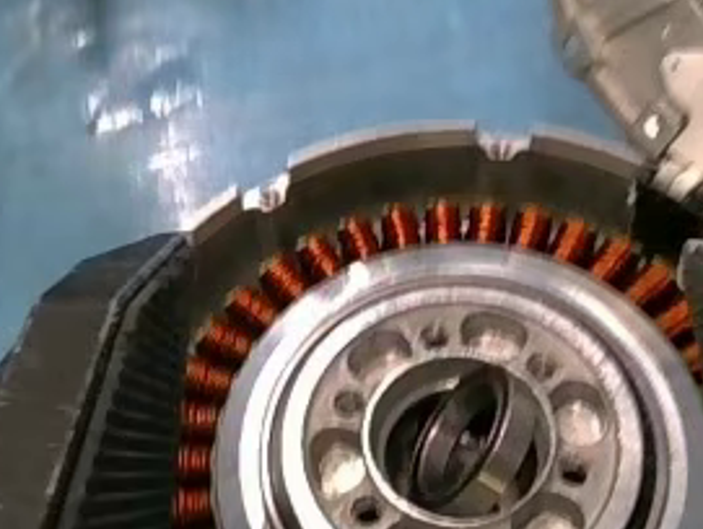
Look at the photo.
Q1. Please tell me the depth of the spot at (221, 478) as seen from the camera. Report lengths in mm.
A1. 123 mm

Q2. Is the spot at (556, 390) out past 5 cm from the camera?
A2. yes

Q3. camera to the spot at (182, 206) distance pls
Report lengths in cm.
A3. 18.8 cm

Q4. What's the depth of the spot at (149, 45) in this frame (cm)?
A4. 21.5 cm

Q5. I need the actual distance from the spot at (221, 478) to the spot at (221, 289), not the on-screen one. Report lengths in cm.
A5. 2.8 cm

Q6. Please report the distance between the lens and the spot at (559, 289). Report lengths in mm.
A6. 134 mm

